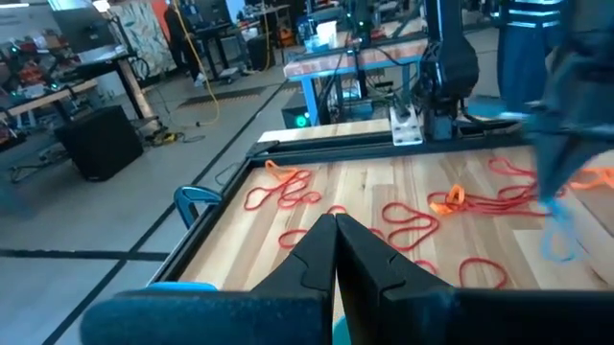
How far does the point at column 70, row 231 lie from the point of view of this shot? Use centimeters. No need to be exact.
about 228 centimeters
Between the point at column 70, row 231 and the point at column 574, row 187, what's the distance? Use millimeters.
about 2862 millimeters
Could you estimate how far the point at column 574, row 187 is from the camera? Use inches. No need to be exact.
about 16 inches
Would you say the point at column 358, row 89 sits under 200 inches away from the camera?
yes
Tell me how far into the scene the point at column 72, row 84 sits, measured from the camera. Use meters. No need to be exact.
about 3.08 meters
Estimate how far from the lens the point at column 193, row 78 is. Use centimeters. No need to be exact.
about 566 centimeters
